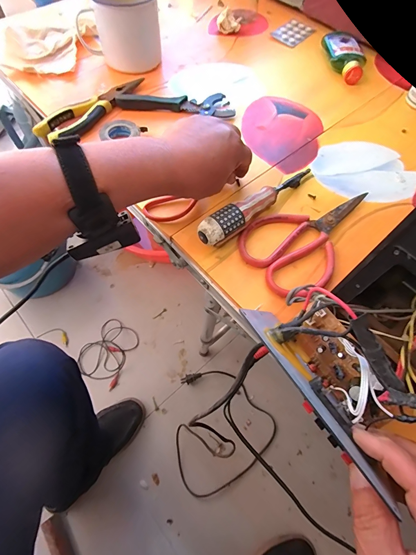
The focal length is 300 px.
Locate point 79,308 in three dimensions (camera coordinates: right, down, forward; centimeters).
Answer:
(-38.1, 9.1, 90.0)

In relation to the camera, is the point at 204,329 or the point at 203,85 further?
the point at 204,329

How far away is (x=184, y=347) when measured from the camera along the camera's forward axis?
0.85m

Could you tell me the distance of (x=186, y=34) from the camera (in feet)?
1.89

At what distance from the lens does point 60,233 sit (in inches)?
10.05

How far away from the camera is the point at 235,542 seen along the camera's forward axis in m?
0.64

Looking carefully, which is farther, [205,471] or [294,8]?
[205,471]

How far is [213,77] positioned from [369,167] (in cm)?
29.5

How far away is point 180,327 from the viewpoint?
0.88 m

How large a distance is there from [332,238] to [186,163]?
203mm

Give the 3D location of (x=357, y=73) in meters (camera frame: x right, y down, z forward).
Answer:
(0.242, -0.330, 0.493)

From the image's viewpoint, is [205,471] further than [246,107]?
Yes

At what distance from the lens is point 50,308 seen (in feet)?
2.93

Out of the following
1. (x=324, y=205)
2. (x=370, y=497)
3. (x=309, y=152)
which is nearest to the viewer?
(x=370, y=497)

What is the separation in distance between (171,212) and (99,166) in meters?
0.13

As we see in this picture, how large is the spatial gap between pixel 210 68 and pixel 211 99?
10.9cm

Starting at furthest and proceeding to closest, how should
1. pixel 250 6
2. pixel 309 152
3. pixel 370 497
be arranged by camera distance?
pixel 250 6, pixel 309 152, pixel 370 497

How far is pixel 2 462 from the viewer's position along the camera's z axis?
1.182 ft

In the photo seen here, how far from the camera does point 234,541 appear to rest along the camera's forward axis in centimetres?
64.3

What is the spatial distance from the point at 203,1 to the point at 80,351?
0.86 metres

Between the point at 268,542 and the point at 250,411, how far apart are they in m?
0.26

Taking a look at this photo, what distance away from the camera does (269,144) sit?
43.8 centimetres

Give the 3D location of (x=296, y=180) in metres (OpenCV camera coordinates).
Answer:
(0.115, -0.125, 0.393)
